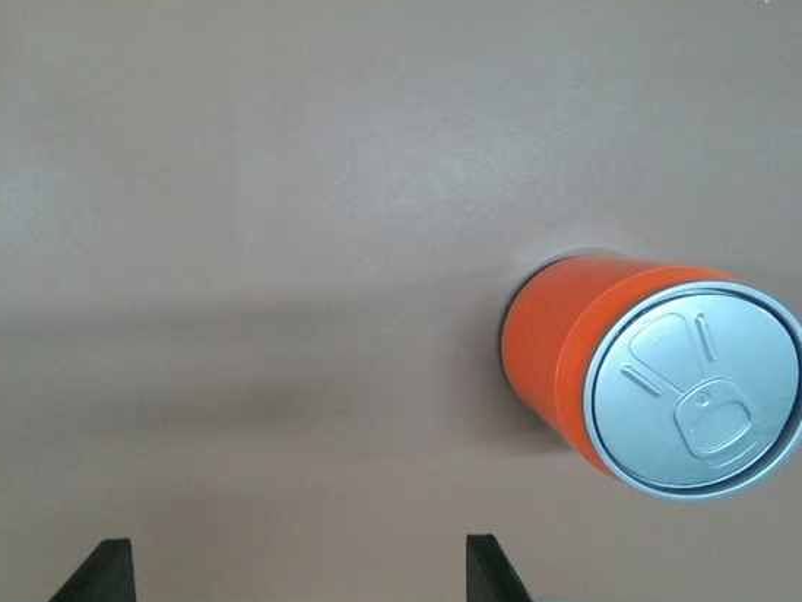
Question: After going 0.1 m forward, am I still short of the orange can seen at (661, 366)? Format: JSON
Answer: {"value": true}

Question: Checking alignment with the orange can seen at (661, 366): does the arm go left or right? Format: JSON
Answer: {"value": "right"}

